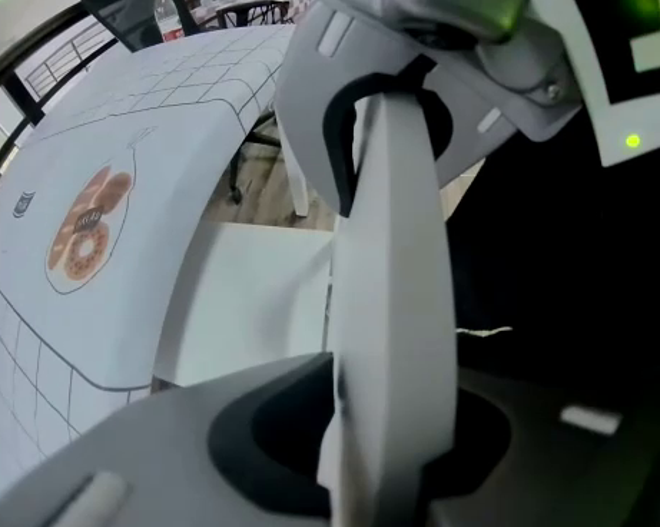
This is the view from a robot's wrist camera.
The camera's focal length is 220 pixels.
So is the spot at pixel (391, 285) further from the camera than 3 centimeters, would you say?
Answer: yes
Check whether the spot at pixel (169, 271) lies at a greater depth than the spot at pixel (364, 83).
Answer: yes
At what distance from the camera does the white backrest rail at (380, 297) appear? Give it in centimeters.
Answer: 7.0 centimeters
